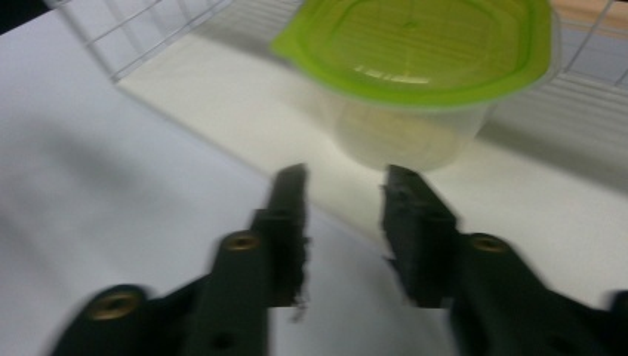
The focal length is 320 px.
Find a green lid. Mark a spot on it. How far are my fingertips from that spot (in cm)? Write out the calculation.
Where the fingertips would meet: pixel (338, 196), depth ≈ 11.2 cm
Green lid: pixel (351, 33), depth ≈ 13.5 cm
Ahead = object depth − fingertip depth = 13.5 − 11.2 = 2.3 cm
Right of the fingertips ≈ 0.7 cm
Down from the fingertips ≈ -6.7 cm
Total distance = √(ahead² + right² + down²) = √(2.3² + 0.7² + (-6.7)²) = 7.1 cm
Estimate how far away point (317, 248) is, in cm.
16.2
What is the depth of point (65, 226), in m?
0.19
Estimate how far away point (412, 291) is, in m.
0.08
